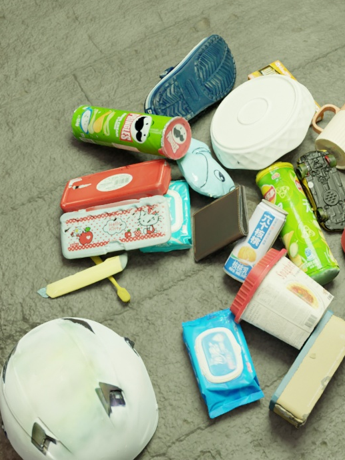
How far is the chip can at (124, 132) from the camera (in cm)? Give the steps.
Opposite edges: (71, 125), (191, 140)
True span parallel to the image plane ≈ 21.3 cm
Span in pixels = √((191 − 71)² + (140 − 125)²) = 121 px
Focal length ≈ 610 px
Distance from the camera = focal length × true span / span in pixels = 610 × 21.3 / 121 = 107.4 cm
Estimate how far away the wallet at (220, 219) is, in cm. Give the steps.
Opposite edges: (242, 186), (196, 261)
True span parallel to the image plane ≈ 14.9 cm
Span in pixels = √((242 − 196)² + (261 − 186)²) = 88 px
Distance from the camera = focal length × true span / span in pixels = 610 × 14.9 / 88 = 103.3 cm
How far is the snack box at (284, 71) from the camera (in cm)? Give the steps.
Opposite edges: (249, 73), (322, 119)
True span parallel to the image plane ≈ 16.7 cm
Span in pixels = √((322 − 249)² + (119 − 73)²) = 86 px
Distance from the camera = focal length × true span / span in pixels = 610 × 16.7 / 86 = 118.5 cm
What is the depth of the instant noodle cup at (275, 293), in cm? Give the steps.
Opposite edges: (285, 250), (236, 321)
True span parallel to the image plane ≈ 13.5 cm
Span in pixels = √((285 − 236)² + (321 − 250)²) = 86 px
Distance from the camera = focal length × true span / span in pixels = 610 × 13.5 / 86 = 95.8 cm
